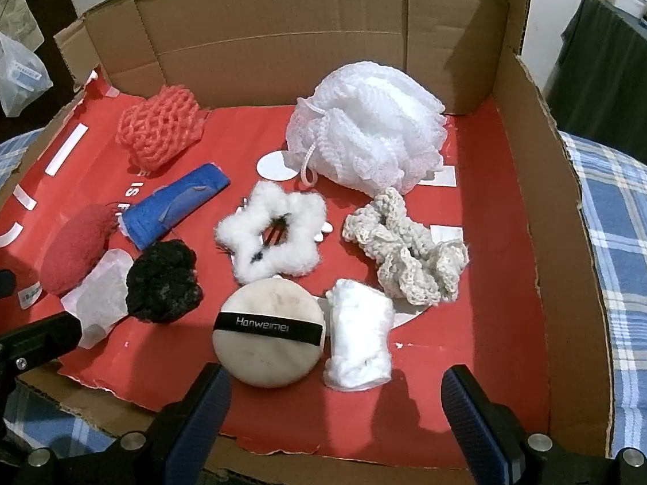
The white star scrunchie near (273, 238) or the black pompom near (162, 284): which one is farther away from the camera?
the white star scrunchie
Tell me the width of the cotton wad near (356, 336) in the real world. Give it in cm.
about 2.6 centimeters
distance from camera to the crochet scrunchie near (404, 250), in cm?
about 15.6 centimeters
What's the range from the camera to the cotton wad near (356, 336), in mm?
about 149 millimeters
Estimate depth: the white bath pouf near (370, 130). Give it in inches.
about 6.8 inches
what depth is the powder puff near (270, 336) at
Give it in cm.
about 15.7 centimeters
